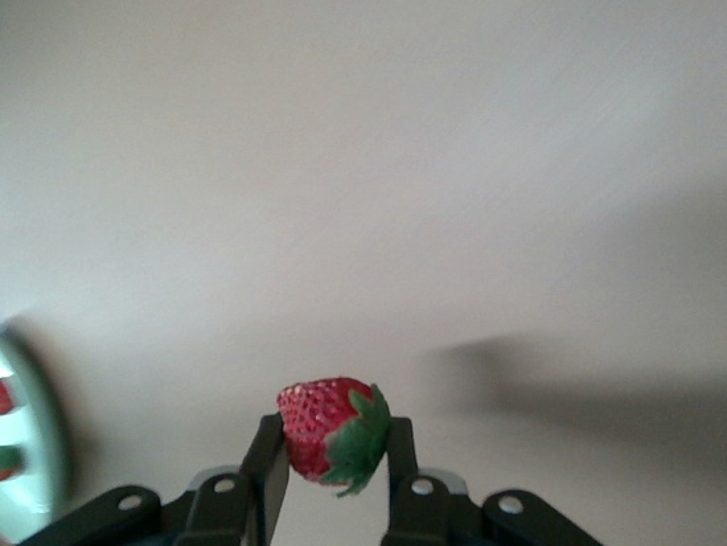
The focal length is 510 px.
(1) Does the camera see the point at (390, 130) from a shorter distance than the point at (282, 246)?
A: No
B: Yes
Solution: B
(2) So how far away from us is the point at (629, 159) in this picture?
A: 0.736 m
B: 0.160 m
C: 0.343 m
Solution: B
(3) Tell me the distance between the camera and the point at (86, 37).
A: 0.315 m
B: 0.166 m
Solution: A
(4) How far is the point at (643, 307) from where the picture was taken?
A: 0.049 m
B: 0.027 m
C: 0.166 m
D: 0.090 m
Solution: C
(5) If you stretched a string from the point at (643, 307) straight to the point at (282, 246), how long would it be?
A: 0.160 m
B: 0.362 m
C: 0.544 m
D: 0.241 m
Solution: A
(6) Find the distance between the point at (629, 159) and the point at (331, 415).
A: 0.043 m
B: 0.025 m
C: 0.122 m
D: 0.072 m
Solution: C
